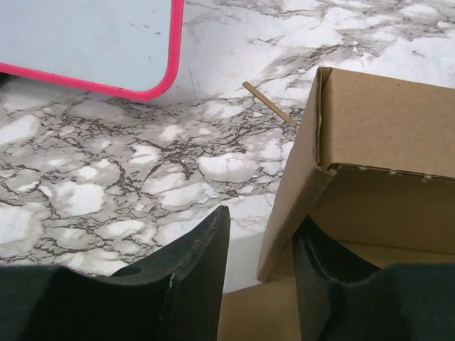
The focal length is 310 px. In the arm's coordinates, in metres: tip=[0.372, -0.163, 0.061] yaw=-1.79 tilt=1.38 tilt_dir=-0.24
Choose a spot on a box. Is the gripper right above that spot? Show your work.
Box: at (429, 168)
Where the gripper would land: (252, 240)
Offset right in the image ~ 0.030 m
Offset up in the image ~ -0.022 m (measured in the arm's xy plane; from this camera angle, the point appears above the landing spot)
Image right, in the arm's axes = (cos(yaw), sin(yaw)) = (cos(-1.79), sin(-1.79)) = (-0.217, -0.976)
Image up, in the arm's axes = (-sin(yaw), cos(yaw)) = (0.976, -0.217)
Move = offset right * image right + offset up * image up = 0.030 * (-0.217, -0.976) + (-0.022) * (0.976, -0.217) = (-0.028, -0.025) m
Target = tip + move = (0.372, -0.163) + (-0.028, -0.025) = (0.344, -0.188) m
Distance to move = sqrt((-0.028)**2 + (-0.025)**2) = 0.038 m
Lined up (within 0.02 m)? 0.038 >= 0.02, so no
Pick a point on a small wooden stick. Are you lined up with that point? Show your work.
Small wooden stick: at (247, 84)
Where the gripper would land: (252, 240)
Offset right in the image ~ -0.008 m
Offset up in the image ~ 0.124 m
Image right, in the arm's axes = (cos(yaw), sin(yaw)) = (cos(-1.79), sin(-1.79)) = (-0.217, -0.976)
Image up, in the arm's axes = (-sin(yaw), cos(yaw)) = (0.976, -0.217)
Move = offset right * image right + offset up * image up = -0.008 * (-0.217, -0.976) + 0.124 * (0.976, -0.217) = (0.123, -0.019) m
Target = tip + move = (0.372, -0.163) + (0.123, -0.019) = (0.495, -0.182) m
Distance to move = sqrt(0.123**2 + (-0.019)**2) = 0.124 m
Lined up (within 0.02 m)? 0.124 >= 0.02, so no
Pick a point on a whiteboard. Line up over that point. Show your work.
Whiteboard: at (99, 45)
Where the gripper would land: (252, 240)
Offset right in the image ~ -0.098 m
Offset up in the image ~ 0.100 m
Image right, in the arm's axes = (cos(yaw), sin(yaw)) = (cos(-1.79), sin(-1.79)) = (-0.217, -0.976)
Image up, in the arm's axes = (-sin(yaw), cos(yaw)) = (0.976, -0.217)
Move = offset right * image right + offset up * image up = -0.098 * (-0.217, -0.976) + 0.100 * (0.976, -0.217) = (0.119, 0.074) m
Target = tip + move = (0.372, -0.163) + (0.119, 0.074) = (0.491, -0.089) m
Distance to move = sqrt(0.119**2 + 0.074**2) = 0.140 m
Lined up already (within 0.02 m)? 0.140 >= 0.02, so no
